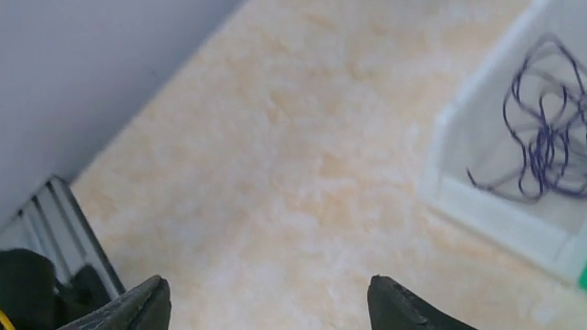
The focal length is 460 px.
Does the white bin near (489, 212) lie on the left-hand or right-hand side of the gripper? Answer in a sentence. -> In this image, the white bin near (489, 212) sits on the gripper's right.
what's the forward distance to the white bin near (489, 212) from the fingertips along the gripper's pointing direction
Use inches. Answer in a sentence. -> In the gripper's forward direction, the gap from the tips to the white bin near (489, 212) measures 4.7 inches.
